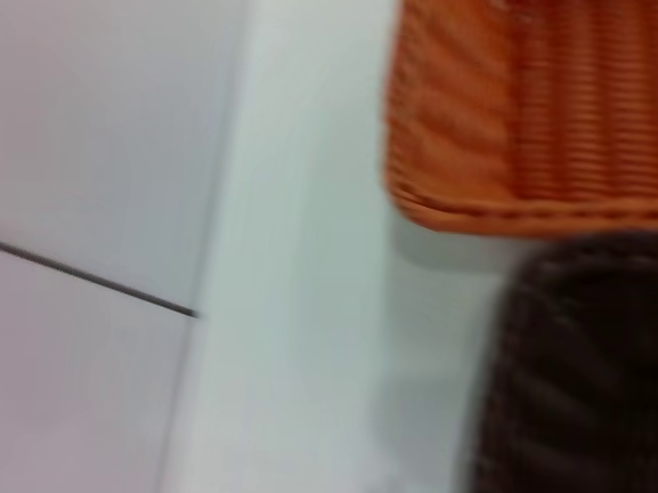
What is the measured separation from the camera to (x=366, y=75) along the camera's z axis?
477 mm

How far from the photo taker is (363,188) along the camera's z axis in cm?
45.5

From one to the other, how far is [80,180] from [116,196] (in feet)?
0.10

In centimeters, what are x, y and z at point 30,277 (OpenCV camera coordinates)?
(-16.8, 1.8, 39.3)

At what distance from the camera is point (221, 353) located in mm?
485

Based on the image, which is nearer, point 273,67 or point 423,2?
point 423,2

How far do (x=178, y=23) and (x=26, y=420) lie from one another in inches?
11.04

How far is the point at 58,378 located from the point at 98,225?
94 millimetres

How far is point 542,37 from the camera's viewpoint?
1.335 ft

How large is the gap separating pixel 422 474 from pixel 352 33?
11.71 inches

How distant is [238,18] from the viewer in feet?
1.79

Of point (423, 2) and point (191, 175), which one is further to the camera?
point (191, 175)

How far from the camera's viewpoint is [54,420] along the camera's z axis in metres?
0.41

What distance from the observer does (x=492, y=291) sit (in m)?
0.39

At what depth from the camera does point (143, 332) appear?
464 millimetres

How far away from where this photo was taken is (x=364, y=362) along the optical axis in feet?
1.38

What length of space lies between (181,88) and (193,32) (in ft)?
0.15

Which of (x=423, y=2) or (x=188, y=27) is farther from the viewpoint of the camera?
(x=188, y=27)

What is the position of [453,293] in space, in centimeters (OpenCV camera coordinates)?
(7.2, 2.7, 40.3)

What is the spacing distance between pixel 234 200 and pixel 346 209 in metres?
0.09

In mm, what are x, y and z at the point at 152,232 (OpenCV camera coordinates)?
(-119, -10, 469)
